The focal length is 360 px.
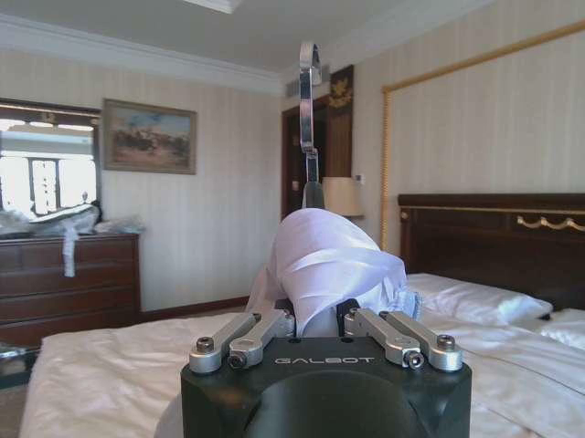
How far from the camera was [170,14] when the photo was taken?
8.712ft

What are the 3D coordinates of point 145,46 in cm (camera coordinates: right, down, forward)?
(-133.7, -160.1, 323.2)

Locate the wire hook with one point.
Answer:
(310, 119)

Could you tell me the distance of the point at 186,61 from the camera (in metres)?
3.468

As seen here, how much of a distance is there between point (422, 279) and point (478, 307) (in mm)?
468

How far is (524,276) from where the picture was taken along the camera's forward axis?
6.205 ft

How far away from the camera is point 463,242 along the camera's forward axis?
2174 mm

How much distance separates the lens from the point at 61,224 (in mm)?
2605

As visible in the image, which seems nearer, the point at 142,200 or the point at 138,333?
the point at 138,333

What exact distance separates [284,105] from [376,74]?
1391mm

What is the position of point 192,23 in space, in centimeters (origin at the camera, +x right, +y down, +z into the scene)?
(-79.4, -157.4, 280.2)

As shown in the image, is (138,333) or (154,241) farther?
(154,241)

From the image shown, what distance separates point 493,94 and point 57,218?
3024 mm

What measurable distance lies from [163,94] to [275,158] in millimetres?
1323

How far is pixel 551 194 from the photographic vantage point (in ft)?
5.781

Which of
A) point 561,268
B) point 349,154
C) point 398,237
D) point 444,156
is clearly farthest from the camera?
point 349,154

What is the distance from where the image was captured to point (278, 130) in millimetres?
4058

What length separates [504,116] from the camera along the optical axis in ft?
6.561
